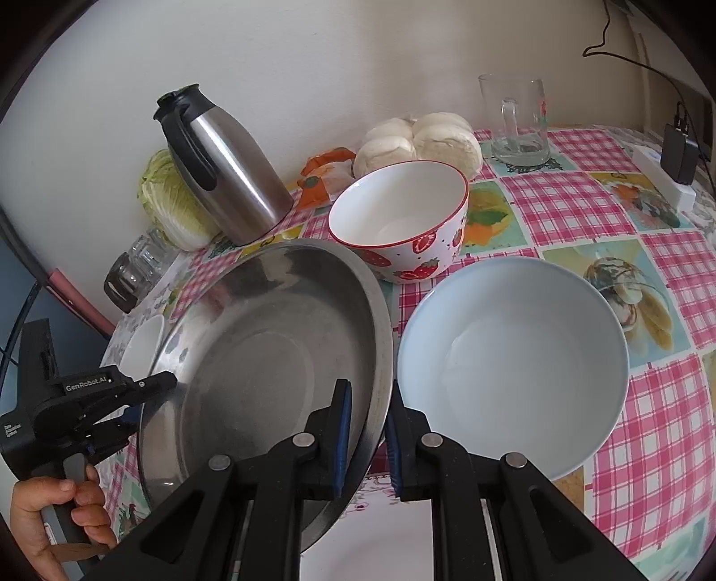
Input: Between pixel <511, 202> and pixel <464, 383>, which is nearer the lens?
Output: pixel <464, 383>
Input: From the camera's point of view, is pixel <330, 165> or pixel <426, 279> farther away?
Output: pixel <330, 165>
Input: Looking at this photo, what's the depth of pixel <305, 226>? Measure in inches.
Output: 13.4
